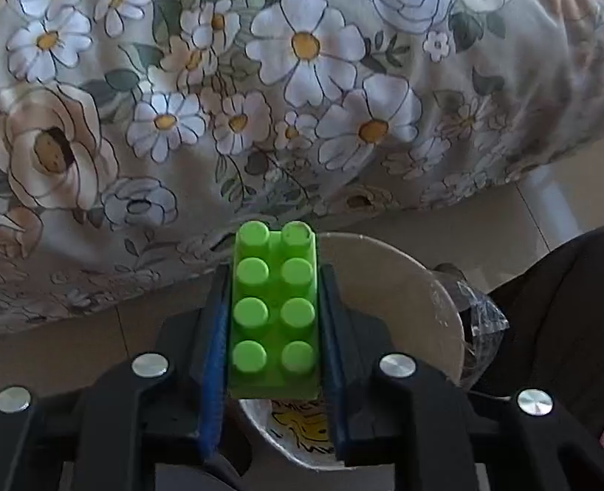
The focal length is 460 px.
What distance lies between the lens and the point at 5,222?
26.4cm

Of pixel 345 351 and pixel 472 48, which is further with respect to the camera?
pixel 472 48

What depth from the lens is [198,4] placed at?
0.26 meters

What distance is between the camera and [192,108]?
0.899 feet

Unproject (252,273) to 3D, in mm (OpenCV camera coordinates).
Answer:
(-12, 7, 110)

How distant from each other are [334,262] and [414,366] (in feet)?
1.51

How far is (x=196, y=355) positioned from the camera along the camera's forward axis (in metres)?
0.09

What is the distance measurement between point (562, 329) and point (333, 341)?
37.4 centimetres

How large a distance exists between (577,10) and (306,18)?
26.0 cm

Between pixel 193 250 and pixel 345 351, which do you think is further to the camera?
pixel 193 250

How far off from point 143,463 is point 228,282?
5.7 cm

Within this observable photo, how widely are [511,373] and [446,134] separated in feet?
0.89

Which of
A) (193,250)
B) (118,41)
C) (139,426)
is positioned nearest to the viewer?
(139,426)

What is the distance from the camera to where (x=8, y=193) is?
257mm

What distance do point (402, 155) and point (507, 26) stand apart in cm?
13.5

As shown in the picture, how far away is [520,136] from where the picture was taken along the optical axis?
417 millimetres

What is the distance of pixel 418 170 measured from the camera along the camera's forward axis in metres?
0.39

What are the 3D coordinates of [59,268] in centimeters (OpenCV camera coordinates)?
(-19.0, 2.4, 32.3)

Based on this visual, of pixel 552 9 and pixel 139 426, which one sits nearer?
pixel 139 426

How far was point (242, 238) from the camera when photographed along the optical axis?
0.12 m

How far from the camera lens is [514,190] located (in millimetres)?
850

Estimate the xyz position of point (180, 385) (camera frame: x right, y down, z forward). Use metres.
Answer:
(-0.022, 0.027, 0.081)

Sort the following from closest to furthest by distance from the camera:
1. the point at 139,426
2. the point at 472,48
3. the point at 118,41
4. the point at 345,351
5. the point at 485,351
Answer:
1. the point at 139,426
2. the point at 345,351
3. the point at 118,41
4. the point at 472,48
5. the point at 485,351
